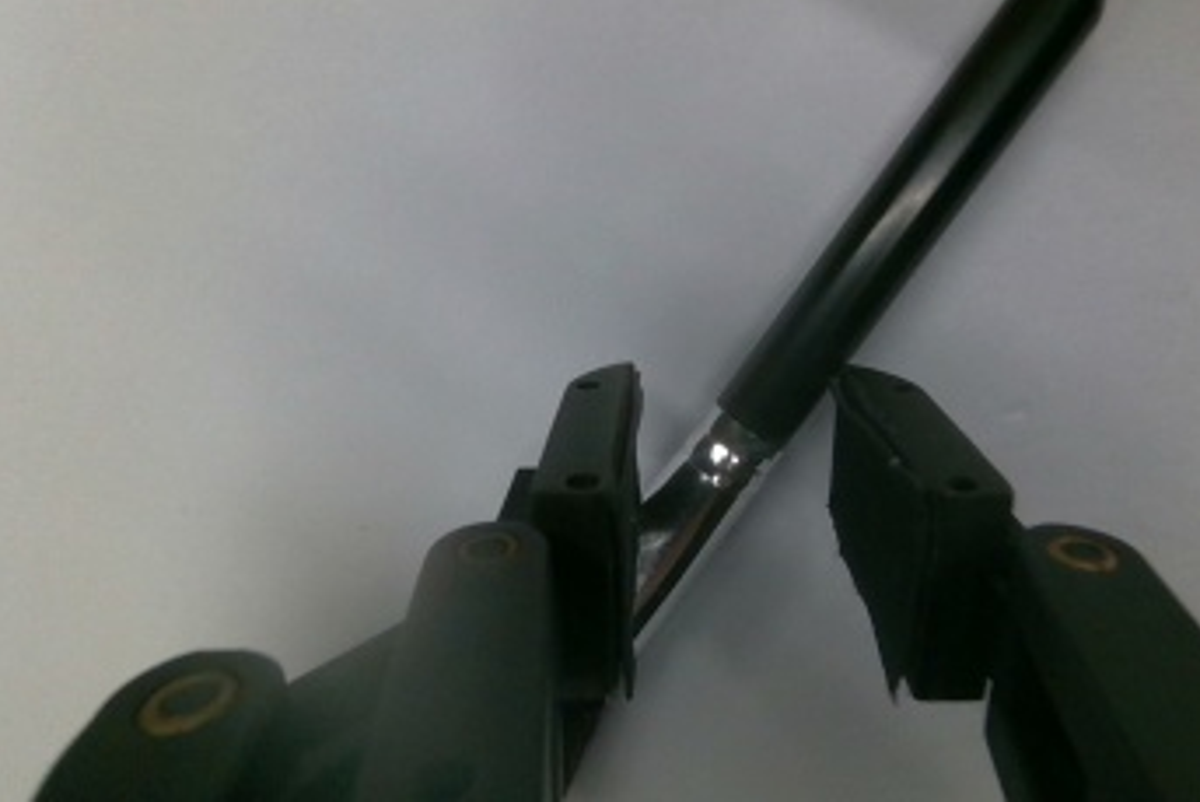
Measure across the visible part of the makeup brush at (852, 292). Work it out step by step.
Physical span: about 1.1 cm
Edge pixels: (817, 267), (880, 312)
Apparent span = sqrt((880 - 817)^2 + (312 - 267)^2) = 77 px
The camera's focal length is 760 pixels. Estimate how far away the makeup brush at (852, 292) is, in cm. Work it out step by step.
Distance from the camera = focal length * physical span / apparent span = 760 * 1.1 / 77 = 10.9 cm
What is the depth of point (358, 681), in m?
0.061
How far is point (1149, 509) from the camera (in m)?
0.110
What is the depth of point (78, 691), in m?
0.145
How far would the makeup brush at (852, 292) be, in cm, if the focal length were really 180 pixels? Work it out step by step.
Distance from the camera = focal length * physical span / apparent span = 180 * 1.1 / 77 = 2.6 cm
